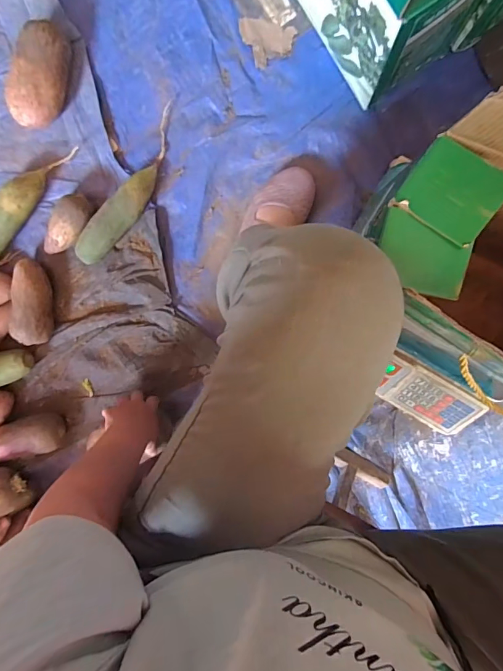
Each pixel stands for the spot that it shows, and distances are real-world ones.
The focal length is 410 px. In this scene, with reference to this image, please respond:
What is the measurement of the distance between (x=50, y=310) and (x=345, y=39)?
23.90 inches

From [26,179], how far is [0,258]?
145 mm

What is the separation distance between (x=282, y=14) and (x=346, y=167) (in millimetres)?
253

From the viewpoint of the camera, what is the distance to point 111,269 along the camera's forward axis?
702 millimetres

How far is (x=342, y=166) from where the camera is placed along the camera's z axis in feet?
2.203

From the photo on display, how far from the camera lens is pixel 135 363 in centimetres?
72.7

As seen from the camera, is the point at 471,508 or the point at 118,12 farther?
the point at 471,508

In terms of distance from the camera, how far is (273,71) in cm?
65.8

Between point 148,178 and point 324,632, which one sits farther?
point 148,178

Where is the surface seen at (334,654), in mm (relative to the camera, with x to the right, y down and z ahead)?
(45, 172, 224)

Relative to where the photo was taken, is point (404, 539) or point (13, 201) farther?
point (13, 201)

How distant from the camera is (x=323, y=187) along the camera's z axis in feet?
2.209

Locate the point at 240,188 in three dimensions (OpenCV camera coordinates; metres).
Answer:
(-0.019, -0.244, 0.685)

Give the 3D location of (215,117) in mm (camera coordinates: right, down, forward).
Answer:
(-59, -353, 666)

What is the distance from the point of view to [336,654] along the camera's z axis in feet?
0.738

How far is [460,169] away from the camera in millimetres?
341

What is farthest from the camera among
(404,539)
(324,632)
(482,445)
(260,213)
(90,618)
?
(482,445)

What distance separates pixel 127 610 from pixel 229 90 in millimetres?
702

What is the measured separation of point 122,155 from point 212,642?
2.279 ft

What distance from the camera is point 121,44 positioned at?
65.8 centimetres

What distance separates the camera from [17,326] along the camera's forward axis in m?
0.672

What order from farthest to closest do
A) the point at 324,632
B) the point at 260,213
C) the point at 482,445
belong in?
the point at 482,445, the point at 260,213, the point at 324,632

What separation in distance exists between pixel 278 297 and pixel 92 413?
1.996ft
